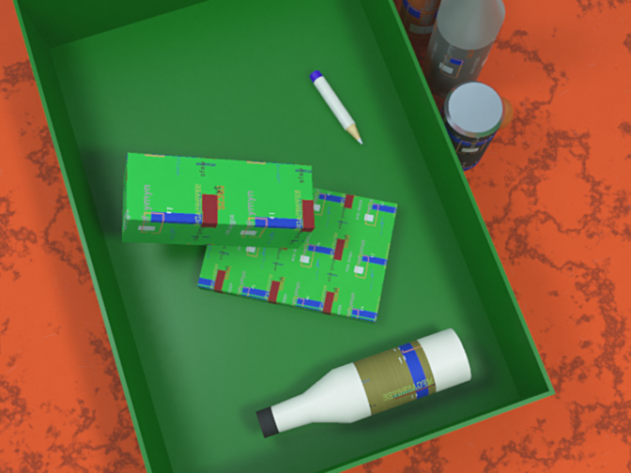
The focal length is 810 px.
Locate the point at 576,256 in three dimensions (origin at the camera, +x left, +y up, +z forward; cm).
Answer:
(-30.8, -2.4, 95.3)

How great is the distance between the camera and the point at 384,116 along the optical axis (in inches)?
39.11

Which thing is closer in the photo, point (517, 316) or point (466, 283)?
point (517, 316)

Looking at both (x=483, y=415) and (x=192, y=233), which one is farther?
(x=192, y=233)

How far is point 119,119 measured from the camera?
3.251 feet

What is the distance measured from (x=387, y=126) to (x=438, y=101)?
0.241 ft

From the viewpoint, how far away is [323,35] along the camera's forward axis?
3.349 ft

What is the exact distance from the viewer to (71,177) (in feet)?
2.864

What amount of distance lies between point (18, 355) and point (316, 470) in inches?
14.27

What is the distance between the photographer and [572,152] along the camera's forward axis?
3.235ft

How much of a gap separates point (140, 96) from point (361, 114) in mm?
274

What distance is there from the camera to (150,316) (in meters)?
0.930

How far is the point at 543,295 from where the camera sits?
94.2 centimetres

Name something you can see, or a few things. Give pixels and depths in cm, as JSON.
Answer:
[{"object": "book", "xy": [319, 264], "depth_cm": 92.6}, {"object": "box", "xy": [216, 202], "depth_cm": 83.8}, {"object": "bottle", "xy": [374, 384], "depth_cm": 85.3}, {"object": "can", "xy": [472, 119], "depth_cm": 86.5}]

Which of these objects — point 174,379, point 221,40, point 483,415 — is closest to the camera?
point 483,415

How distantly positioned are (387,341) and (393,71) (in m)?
0.326

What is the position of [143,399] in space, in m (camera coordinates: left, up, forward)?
(0.182, -0.172, 0.856)

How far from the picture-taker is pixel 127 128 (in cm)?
98.8
